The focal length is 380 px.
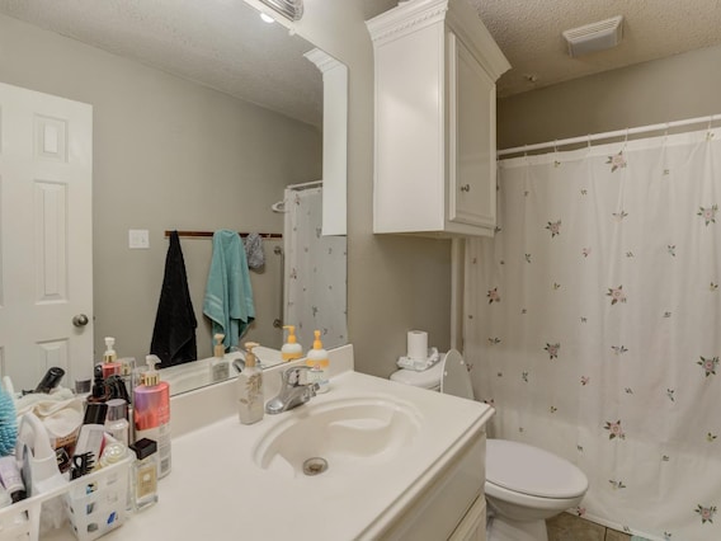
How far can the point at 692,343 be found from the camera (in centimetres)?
168

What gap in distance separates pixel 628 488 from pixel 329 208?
1.88 m

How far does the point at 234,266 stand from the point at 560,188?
1.69 metres

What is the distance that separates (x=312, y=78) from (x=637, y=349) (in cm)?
182

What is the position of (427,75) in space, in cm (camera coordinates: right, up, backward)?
(22, 66, -130)

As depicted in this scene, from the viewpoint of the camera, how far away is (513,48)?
6.25 ft

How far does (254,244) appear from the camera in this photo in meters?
1.07

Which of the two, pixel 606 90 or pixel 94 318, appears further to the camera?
pixel 606 90

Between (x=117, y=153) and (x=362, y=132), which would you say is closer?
(x=117, y=153)

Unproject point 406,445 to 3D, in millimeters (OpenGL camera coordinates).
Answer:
(111, -428, -932)

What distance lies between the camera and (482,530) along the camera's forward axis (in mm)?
1048

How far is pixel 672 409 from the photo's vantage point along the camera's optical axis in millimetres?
1728

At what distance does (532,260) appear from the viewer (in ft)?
6.66

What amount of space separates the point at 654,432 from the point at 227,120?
85.2 inches

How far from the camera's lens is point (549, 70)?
2106mm

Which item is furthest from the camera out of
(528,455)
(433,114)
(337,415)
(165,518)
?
(528,455)

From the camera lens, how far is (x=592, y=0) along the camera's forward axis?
1.56m

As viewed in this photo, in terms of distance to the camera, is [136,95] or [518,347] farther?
[518,347]

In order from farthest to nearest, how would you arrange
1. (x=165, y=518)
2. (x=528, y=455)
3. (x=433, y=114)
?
(x=528, y=455) > (x=433, y=114) > (x=165, y=518)

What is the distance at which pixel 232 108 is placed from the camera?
1.02 metres

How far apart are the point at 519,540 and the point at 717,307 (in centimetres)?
125

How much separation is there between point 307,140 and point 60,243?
76cm

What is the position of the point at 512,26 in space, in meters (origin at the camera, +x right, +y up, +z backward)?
(0.68, 1.10, -1.73)
